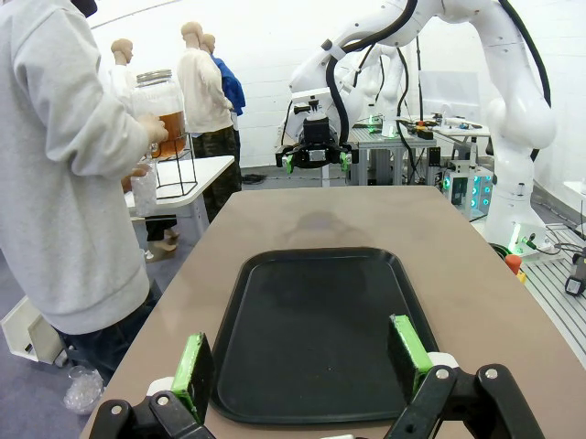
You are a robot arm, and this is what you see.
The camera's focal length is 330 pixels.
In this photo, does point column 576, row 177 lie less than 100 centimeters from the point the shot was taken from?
no
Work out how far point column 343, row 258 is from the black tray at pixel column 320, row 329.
~18.3 centimeters
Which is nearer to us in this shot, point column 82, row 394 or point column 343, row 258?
Point column 343, row 258 is closer.
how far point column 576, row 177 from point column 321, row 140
It's about 326.4 centimeters.
